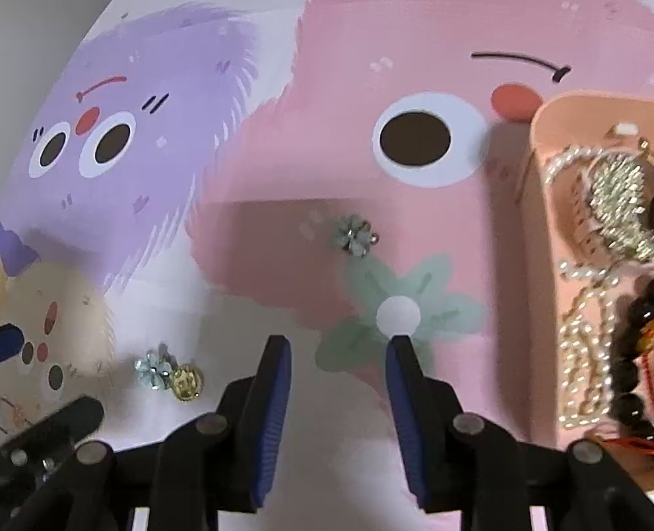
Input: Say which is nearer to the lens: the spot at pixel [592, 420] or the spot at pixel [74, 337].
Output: the spot at pixel [592, 420]
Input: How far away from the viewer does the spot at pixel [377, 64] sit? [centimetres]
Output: 25.0 cm
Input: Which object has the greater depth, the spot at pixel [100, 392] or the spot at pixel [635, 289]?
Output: the spot at pixel [100, 392]
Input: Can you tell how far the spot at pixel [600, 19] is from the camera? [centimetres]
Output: 21.9 cm
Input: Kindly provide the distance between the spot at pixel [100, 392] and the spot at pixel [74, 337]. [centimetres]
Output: 4.8 cm
